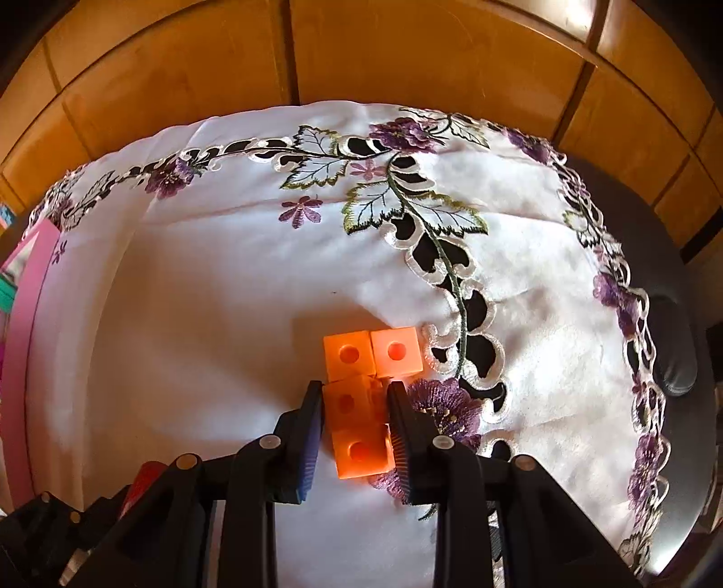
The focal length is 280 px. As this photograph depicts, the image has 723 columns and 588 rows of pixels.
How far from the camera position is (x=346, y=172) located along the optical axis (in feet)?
0.587

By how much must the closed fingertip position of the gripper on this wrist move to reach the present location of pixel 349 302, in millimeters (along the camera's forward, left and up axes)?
(12, 4, 43)

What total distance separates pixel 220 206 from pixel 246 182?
0.028 m

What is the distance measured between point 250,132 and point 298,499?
279 mm

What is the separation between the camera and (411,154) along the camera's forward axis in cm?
19.0

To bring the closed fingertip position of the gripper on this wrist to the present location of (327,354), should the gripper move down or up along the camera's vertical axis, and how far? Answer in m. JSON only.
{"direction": "up", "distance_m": 0.020}

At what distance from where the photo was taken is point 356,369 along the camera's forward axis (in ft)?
0.369

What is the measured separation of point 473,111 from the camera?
26.8 cm

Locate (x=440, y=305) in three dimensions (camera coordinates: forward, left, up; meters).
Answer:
(0.140, -0.044, 0.005)

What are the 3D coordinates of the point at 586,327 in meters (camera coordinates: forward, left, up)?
(0.136, -0.151, -0.008)

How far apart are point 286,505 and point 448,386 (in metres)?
0.092

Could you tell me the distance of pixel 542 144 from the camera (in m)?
0.224

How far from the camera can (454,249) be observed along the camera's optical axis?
6.12 inches

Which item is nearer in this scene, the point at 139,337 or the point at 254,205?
the point at 139,337

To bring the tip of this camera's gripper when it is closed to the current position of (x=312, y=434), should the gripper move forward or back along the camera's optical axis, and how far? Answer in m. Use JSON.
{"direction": "back", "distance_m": 0.041}

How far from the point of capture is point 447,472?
0.216ft

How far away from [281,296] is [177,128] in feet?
0.968

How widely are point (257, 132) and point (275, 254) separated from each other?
154 millimetres

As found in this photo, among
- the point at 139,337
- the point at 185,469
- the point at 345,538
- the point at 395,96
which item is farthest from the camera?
the point at 395,96

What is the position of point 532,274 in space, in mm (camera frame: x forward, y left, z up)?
(150, -113, 27)

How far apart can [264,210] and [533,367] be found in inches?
7.34

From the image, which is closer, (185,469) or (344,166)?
(185,469)

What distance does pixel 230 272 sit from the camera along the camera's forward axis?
0.478 feet

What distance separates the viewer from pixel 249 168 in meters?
0.182

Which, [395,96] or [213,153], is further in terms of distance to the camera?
[395,96]

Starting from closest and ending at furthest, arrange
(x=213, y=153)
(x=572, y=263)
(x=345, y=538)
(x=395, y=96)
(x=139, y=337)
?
(x=345, y=538)
(x=139, y=337)
(x=572, y=263)
(x=213, y=153)
(x=395, y=96)

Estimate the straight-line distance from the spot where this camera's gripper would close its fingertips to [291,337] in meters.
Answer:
0.042
